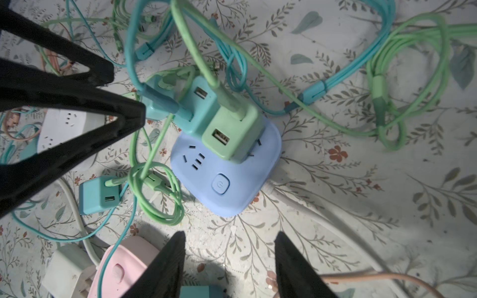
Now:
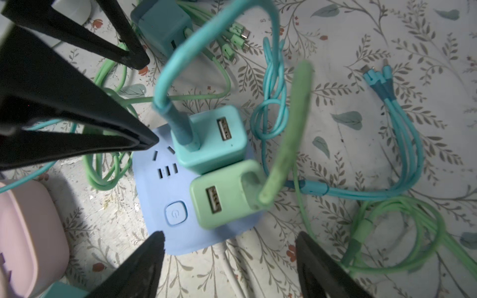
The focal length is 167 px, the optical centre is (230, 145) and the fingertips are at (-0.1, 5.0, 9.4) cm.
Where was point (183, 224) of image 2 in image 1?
[230, 188]
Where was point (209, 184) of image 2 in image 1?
[211, 129]
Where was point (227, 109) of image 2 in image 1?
[196, 81]
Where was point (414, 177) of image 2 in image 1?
[391, 9]
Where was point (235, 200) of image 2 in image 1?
[233, 125]
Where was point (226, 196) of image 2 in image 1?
[226, 128]
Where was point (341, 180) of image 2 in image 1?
[335, 69]
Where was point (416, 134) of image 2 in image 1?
out of view
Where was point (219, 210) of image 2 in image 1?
[227, 140]
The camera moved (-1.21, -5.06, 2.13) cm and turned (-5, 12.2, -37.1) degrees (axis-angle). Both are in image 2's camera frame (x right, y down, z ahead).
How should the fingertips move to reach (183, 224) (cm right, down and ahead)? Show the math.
Same point in image 1: (230, 188)
Lens distortion: small
Without the rotation = (230, 188) rotated by (5, -12.2, 37.1) degrees = (174, 155)
Parallax in y = 155 - 224 = -69 px
Pixels from centre = 155 - 145 = 10 px
Depth = (focal length * move down - pixels from centre * move ahead) / parallax = (167 * (-5.06) - 10 * 2.13) / (-69) = (-845.02 - 21.3) / (-69) = -866.32 / (-69) = 12.6 cm
Right of the camera: about -3.5 cm
Down from the camera: about 5.6 cm
Offset = (right, down, depth) - fingertips = (-3.5, 5.6, 12.6) - (-0.1, 5.0, 9.4) = (-3.4, 0.6, 3.2) cm
If I closed now, would that point be between the fingertips? no
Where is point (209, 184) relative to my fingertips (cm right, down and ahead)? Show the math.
Same point in image 1: (211, 129)
Lens distortion: small
Without the rotation = (211, 129) rotated by (5, -12.2, 37.1) degrees = (195, 94)
Parallax in y = 94 - 184 = -90 px
Pixels from centre = 94 - 145 = -51 px
Depth = (focal length * move down - pixels from centre * move ahead) / parallax = (167 * (-5.06) - (-51) * 2.13) / (-90) = (-845.02 - (-108.63)) / (-90) = -736.39 / (-90) = 8.2 cm
Right of the camera = (x - centre x) * depth / focal length = (209 - 230) * 8.2 / 167 = -1.0 cm
Down from the camera = (y - centre y) * depth / focal length = (184 - 145) * 8.2 / 167 = 1.9 cm
Offset = (right, down, depth) - fingertips = (-1.0, 1.9, 8.2) - (-0.1, 5.0, 9.4) = (-0.9, -3.1, -1.2) cm
If I closed now, would that point be between the fingertips? no
